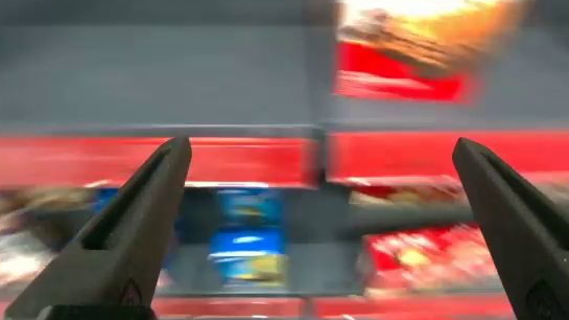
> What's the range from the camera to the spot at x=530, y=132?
0.245 m
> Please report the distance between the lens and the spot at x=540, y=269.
0.077 m
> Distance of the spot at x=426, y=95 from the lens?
0.257 m
